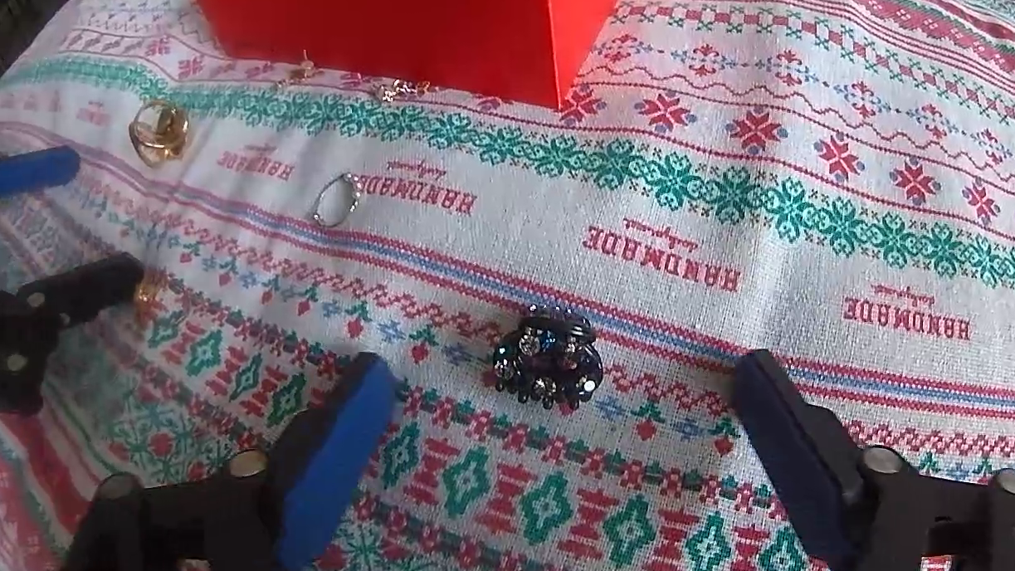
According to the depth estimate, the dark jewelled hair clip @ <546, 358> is 11cm from the camera.
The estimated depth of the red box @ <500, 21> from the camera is 14cm.
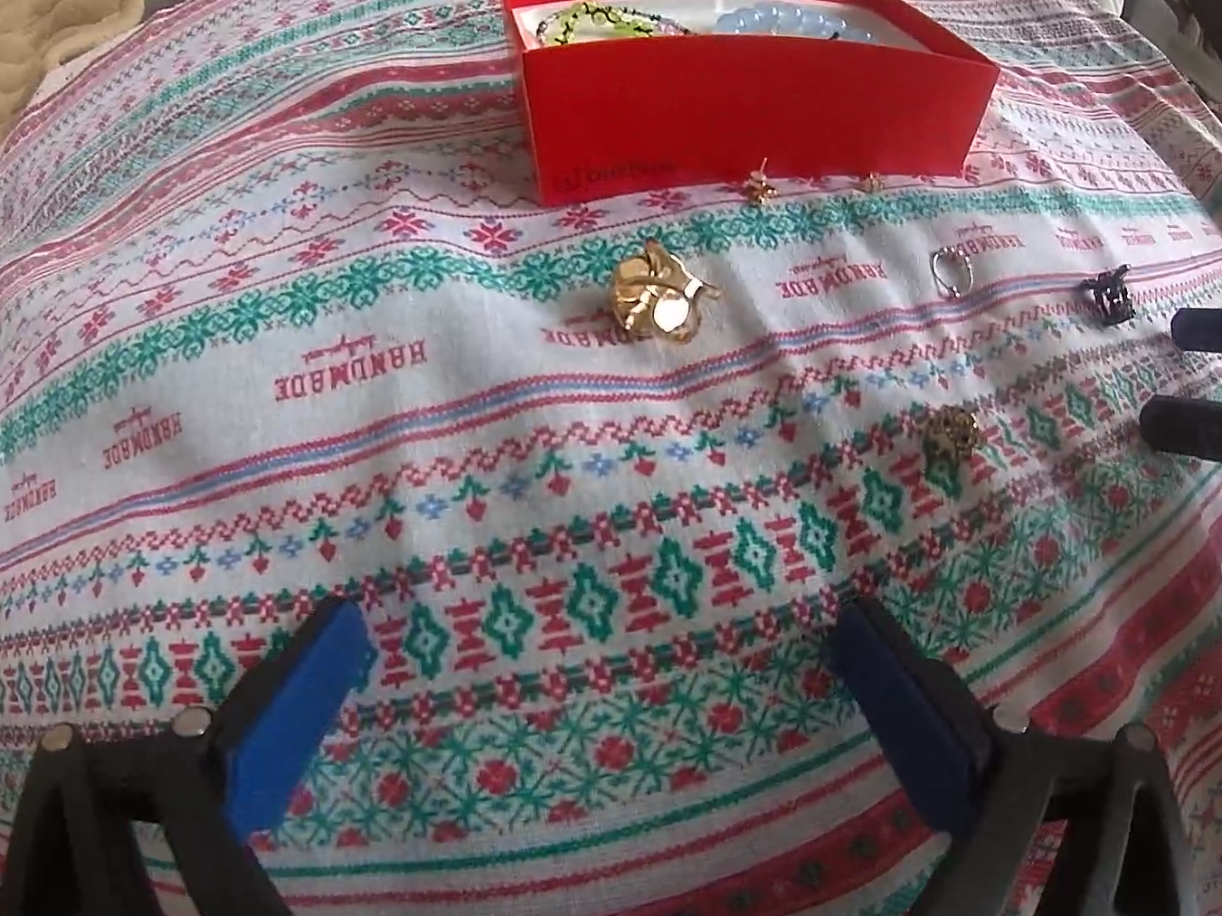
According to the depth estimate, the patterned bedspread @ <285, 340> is 13cm from the camera.
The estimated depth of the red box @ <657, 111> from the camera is 14cm.
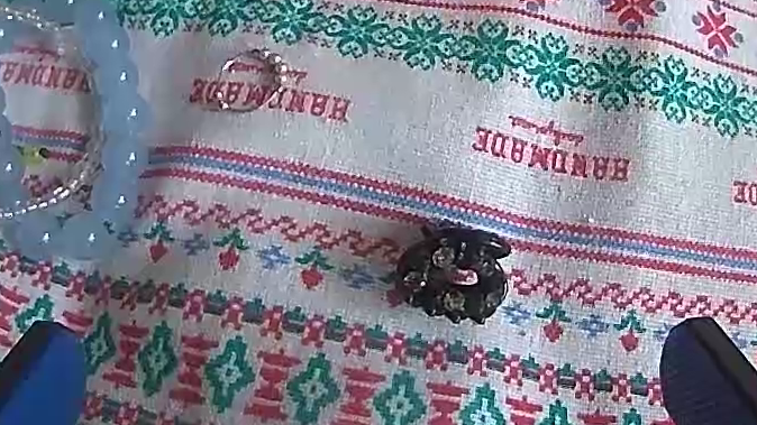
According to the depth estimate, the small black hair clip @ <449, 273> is 15cm from the camera.
